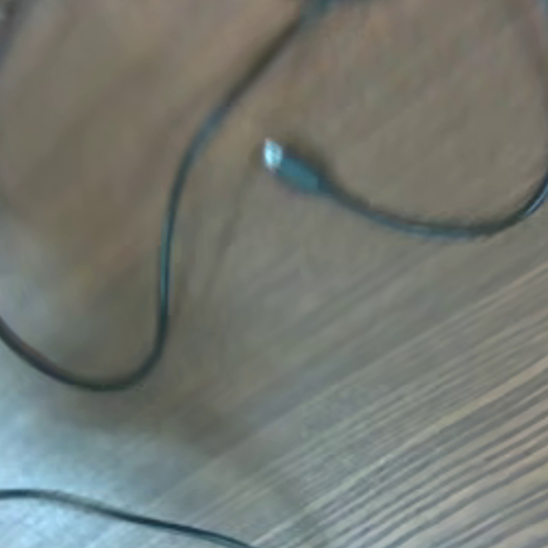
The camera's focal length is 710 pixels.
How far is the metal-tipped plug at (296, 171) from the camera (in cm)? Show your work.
Real span ≈ 2.8 cm
Endpoints: (261, 150), (327, 189)
Apparent span = √((327 - 261)² + (189 - 150)²) = 77 px
Depth = focal length × real span / apparent span = 710 × 2.8 / 77 = 25.8 cm
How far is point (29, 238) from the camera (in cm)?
29.1
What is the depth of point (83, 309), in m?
0.288
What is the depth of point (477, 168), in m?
0.230
